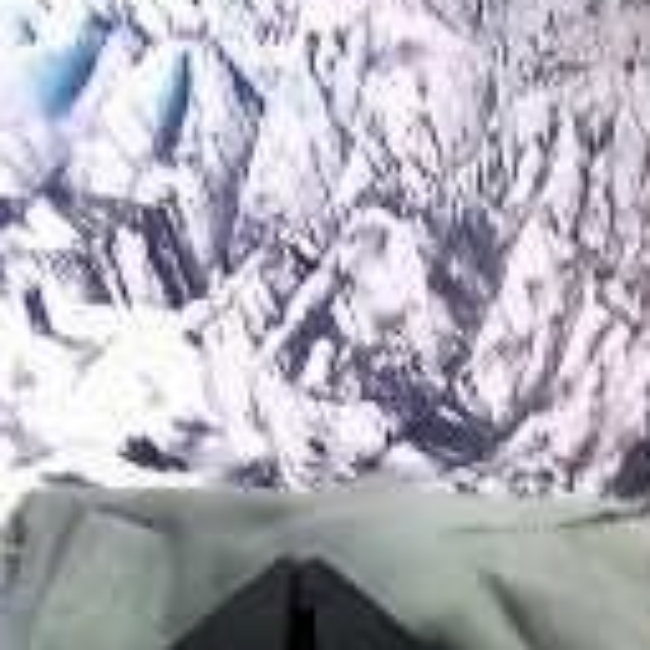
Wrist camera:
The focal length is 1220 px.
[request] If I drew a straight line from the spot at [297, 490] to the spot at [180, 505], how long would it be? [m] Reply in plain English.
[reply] As the crow flies, the spot at [297, 490] to the spot at [180, 505] is 0.060 m.
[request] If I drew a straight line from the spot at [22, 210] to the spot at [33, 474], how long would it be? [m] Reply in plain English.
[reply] As the crow flies, the spot at [22, 210] to the spot at [33, 474] is 0.103 m.
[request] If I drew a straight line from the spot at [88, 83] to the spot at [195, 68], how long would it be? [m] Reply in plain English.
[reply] As the crow flies, the spot at [88, 83] to the spot at [195, 68] is 0.053 m.
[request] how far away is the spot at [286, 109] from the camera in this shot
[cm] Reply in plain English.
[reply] From the lens, the spot at [286, 109] is about 55.8 cm away.
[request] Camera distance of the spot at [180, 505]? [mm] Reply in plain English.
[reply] In camera coordinates, the spot at [180, 505] has a depth of 500 mm.
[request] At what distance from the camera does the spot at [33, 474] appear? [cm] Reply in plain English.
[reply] The spot at [33, 474] sits 46.5 cm from the camera.
